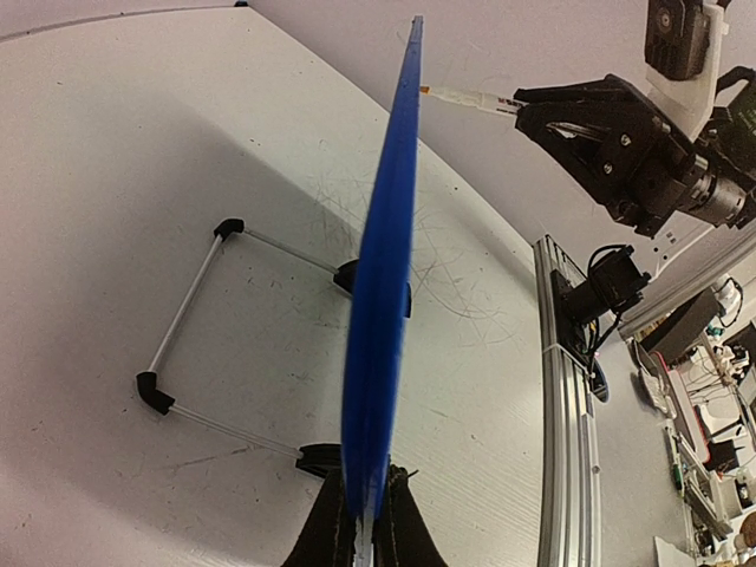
How far in front of the tool tip does the spot at (x=567, y=402) sit along the tool axis, ignoring sideways offset?
Still 10.6 inches.
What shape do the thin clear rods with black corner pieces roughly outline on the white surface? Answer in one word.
Rectangle
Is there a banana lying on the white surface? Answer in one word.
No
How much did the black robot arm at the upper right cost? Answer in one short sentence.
I can't tell its price from the photo.
